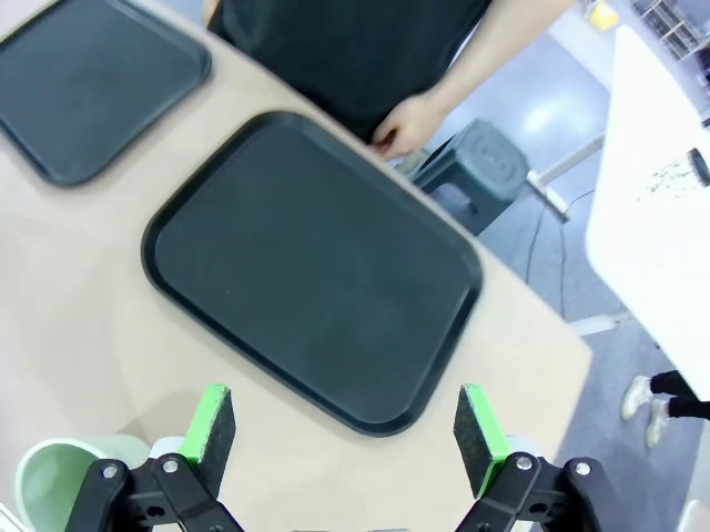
Which is nearer to us in this shot, pixel (x=582, y=298) or pixel (x=539, y=423)?
a. pixel (x=539, y=423) b. pixel (x=582, y=298)
a. pixel (x=539, y=423)
How far does pixel (x=327, y=24) lie from the point of view of this shot?
a. 197 millimetres b. 926 millimetres c. 427 millimetres
c. 427 millimetres
What is the depth value of pixel (x=108, y=397)?
a. 618 millimetres b. 173 millimetres c. 327 millimetres
c. 327 millimetres
Can you tell how far pixel (x=598, y=140) is from the camera?
a. 1399 millimetres b. 2559 millimetres
a. 1399 millimetres
I'd like the distance from the camera to pixel (x=172, y=242).
a. 383 millimetres b. 594 millimetres
a. 383 millimetres
Distance of pixel (x=582, y=298) relative to pixel (x=598, y=140)?
a. 763 millimetres b. 1348 millimetres
a. 763 millimetres
What's the 3D distance pixel (x=327, y=24) to pixel (x=108, y=397)?
a. 487 millimetres b. 800 millimetres
a. 487 millimetres
